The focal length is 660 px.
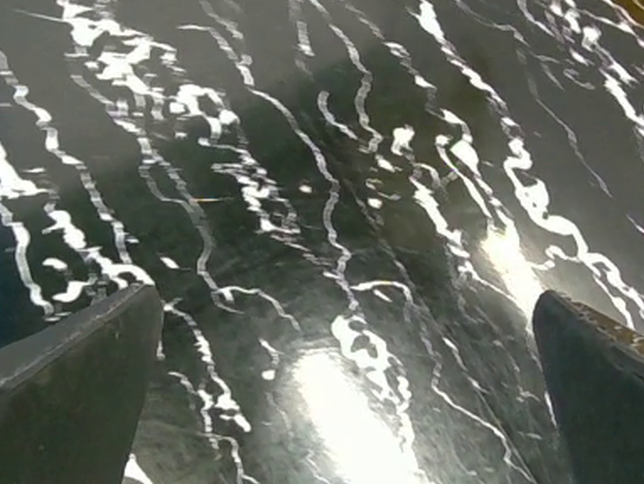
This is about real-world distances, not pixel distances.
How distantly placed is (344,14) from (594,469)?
1.414ft

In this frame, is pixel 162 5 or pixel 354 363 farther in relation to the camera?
pixel 162 5

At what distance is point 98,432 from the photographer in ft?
0.39

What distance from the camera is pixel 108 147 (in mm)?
439

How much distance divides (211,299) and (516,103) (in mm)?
270

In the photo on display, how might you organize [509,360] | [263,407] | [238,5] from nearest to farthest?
[263,407], [509,360], [238,5]

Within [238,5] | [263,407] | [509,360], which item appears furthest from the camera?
[238,5]

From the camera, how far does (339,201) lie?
45.4 centimetres

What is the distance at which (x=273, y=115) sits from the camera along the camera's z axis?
46.1 centimetres

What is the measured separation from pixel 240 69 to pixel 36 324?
8.46 inches

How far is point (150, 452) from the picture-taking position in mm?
400

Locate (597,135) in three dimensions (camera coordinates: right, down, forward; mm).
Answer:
(214, -83, 497)

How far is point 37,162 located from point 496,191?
12.34 inches

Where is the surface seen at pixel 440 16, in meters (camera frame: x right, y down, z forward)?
(0.092, -0.176, 0.501)

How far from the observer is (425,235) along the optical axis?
18.01 inches

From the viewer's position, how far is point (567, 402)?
0.422 ft

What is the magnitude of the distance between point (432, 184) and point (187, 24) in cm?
20.8

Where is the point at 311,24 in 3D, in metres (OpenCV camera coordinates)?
(-0.008, -0.161, 0.482)

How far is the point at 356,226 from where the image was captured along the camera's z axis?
0.45m

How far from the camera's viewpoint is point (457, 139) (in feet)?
1.57

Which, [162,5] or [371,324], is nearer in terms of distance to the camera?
[371,324]

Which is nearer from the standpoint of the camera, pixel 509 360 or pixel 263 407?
pixel 263 407

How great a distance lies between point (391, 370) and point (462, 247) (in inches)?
3.94
